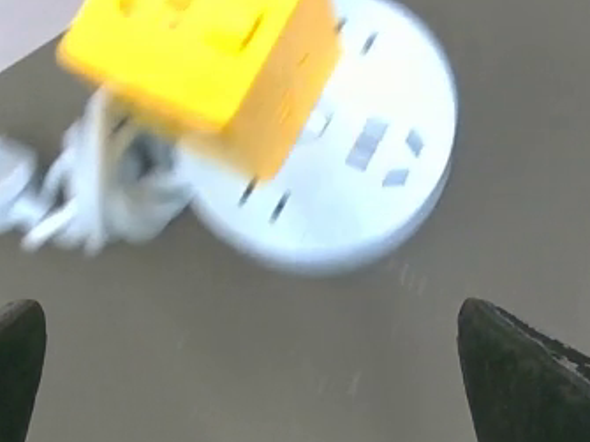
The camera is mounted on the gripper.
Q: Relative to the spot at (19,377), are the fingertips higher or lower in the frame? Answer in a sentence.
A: The fingertips are higher in the frame.
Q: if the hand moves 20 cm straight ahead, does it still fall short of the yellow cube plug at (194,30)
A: No.
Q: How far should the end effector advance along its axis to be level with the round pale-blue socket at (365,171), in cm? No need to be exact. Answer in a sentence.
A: The gripper's remaining advance to be level with the round pale-blue socket at (365,171) is 8 cm.
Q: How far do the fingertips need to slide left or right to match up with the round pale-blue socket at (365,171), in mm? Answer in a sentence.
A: The arm's lateral step to align the jaws with the round pale-blue socket at (365,171) is 37 mm to the right.
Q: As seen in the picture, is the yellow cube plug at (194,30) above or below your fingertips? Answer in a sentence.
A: The yellow cube plug at (194,30) appears above the fingertips in the picture.
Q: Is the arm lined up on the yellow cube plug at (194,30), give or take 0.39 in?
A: No.
